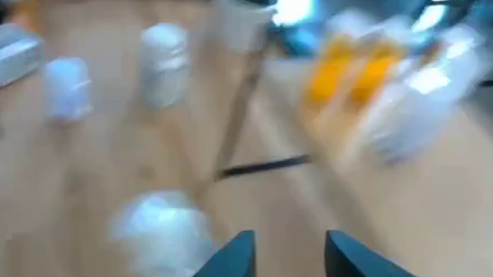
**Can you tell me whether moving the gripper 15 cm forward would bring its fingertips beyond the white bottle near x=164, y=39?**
no

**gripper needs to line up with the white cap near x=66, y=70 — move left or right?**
left

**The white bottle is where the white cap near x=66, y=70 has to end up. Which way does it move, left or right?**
right

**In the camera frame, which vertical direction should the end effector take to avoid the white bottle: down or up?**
down

